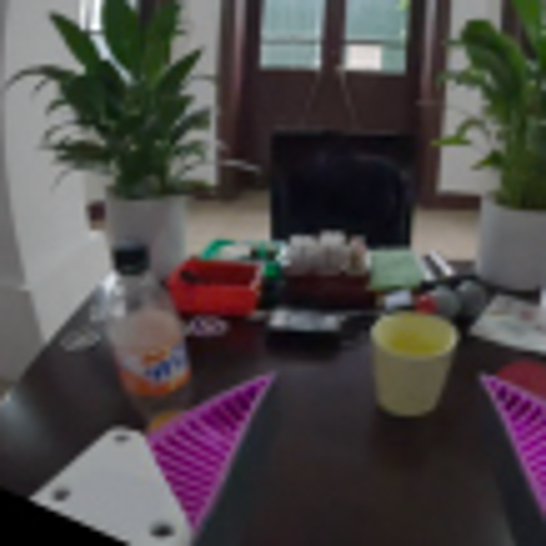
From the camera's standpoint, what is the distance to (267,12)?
3.421 m

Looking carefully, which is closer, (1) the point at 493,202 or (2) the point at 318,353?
(2) the point at 318,353

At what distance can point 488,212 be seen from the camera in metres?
0.698

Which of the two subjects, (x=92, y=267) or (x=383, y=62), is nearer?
(x=92, y=267)

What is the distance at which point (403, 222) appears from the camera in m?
1.186

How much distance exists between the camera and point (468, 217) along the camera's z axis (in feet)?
10.643

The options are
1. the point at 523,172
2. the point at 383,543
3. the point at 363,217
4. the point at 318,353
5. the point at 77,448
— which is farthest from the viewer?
the point at 363,217

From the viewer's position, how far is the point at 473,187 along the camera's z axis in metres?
3.398

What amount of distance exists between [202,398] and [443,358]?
0.289 m

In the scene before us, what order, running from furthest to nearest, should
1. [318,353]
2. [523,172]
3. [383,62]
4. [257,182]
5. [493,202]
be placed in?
[257,182] → [383,62] → [493,202] → [523,172] → [318,353]

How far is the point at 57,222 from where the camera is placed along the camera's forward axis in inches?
61.23

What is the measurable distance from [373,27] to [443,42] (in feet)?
2.294

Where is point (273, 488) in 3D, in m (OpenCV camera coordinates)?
(-0.011, 0.214, 0.397)

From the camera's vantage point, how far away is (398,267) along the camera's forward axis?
751 millimetres

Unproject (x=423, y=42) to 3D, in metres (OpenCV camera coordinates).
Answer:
(1.209, -1.940, 3.165)

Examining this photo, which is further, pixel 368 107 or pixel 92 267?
pixel 368 107

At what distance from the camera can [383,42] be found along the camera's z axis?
3.335 metres

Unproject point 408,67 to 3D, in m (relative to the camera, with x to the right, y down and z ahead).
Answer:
(1.129, -1.782, 3.373)

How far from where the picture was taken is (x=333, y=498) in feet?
1.250

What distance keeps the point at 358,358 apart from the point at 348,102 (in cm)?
348.6

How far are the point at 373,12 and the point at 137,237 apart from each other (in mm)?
3447

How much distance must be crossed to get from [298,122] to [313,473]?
12.278 ft

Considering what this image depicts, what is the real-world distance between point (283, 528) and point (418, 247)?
8.367 ft
